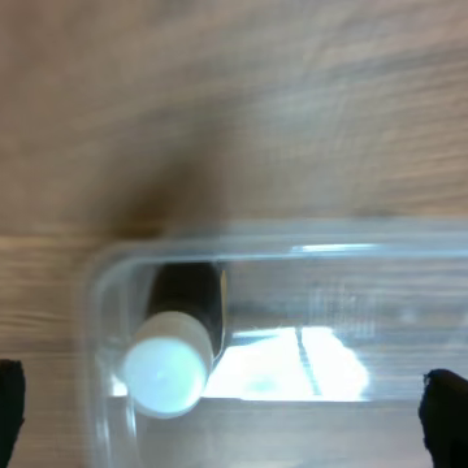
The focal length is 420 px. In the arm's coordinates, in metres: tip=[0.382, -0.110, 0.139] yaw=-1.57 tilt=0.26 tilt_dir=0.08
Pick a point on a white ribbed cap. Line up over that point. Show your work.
White ribbed cap: at (165, 368)
Where the gripper would land: (225, 242)
Error right in the picture ≈ -0.017 m
Error up in the picture ≈ -0.017 m
Picture right, in the arm's axes = (cos(yaw), sin(yaw)) = (cos(-1.57), sin(-1.57)) = (0.001, -1.000)
Picture up, in the arm's axes = (-sin(yaw), cos(yaw)) = (1.000, 0.001)
Move = error right * picture right + error up * picture up = -0.017 * (0.001, -1.000) + (-0.017) * (1.000, 0.001) = (-0.017, 0.017) m
Target = tip + move = (0.382, -0.110) + (-0.017, 0.017) = (0.365, -0.093) m
Length of the move = sqrt((-0.017)^2 + 0.017^2) = 0.024 m
Already lined up (within 0.02 m)? 0.024 >= 0.02, so no
